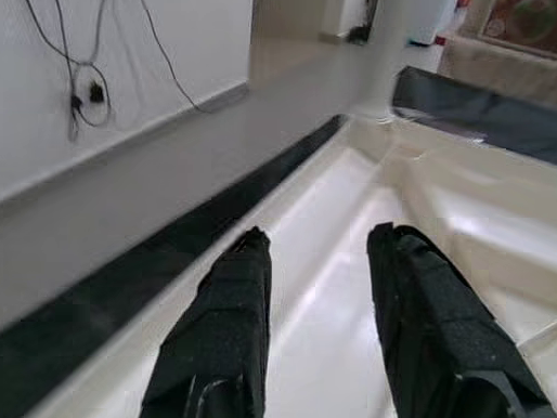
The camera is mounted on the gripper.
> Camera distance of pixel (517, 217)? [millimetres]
about 324 millimetres
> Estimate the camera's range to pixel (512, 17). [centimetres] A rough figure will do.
about 91 centimetres
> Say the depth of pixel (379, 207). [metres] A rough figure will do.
about 0.32 metres
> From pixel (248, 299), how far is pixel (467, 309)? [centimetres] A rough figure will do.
about 4 centimetres
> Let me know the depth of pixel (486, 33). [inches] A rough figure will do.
about 37 inches
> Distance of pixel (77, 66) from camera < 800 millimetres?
no
